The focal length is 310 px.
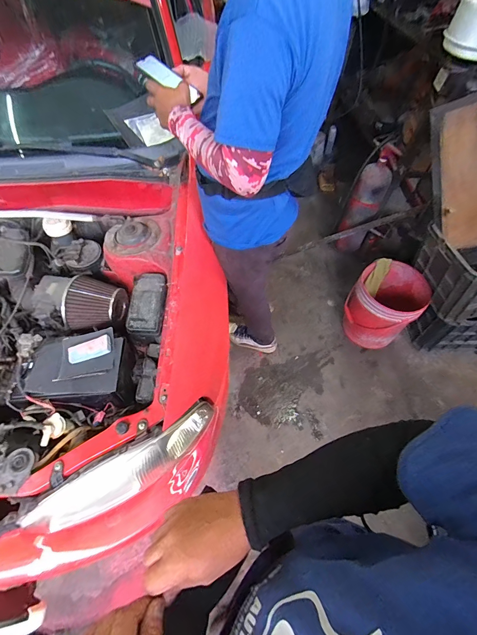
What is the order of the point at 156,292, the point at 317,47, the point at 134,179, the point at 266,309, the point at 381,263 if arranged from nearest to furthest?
the point at 317,47
the point at 156,292
the point at 134,179
the point at 266,309
the point at 381,263

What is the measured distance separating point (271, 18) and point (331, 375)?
1387 millimetres

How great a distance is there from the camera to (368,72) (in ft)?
6.090

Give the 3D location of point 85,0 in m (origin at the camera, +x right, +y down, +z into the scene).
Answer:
(-0.806, -1.674, 1.616)

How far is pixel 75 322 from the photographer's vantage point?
879 millimetres

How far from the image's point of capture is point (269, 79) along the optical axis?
0.478 meters

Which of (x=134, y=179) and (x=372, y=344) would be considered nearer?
(x=134, y=179)

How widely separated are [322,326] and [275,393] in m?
0.494

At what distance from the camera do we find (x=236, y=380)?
148.6 centimetres

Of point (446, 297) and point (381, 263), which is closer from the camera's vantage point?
point (446, 297)

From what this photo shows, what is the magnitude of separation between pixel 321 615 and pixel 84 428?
74.6 cm

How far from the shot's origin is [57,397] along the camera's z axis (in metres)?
0.763

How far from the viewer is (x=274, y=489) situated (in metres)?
0.337

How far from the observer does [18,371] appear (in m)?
0.778

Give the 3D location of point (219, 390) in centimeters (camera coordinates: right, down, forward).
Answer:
(-5.9, 22.3, 93.7)

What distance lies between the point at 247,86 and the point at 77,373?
0.720m

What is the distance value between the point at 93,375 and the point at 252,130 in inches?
25.77

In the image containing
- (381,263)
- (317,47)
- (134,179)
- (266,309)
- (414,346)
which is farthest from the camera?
(414,346)

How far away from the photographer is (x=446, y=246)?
126.1 cm

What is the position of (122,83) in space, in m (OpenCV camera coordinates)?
(-0.417, -0.844, 1.106)

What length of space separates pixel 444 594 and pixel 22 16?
2.604m

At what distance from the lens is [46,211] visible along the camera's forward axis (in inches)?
39.38

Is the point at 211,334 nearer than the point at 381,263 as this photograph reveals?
Yes
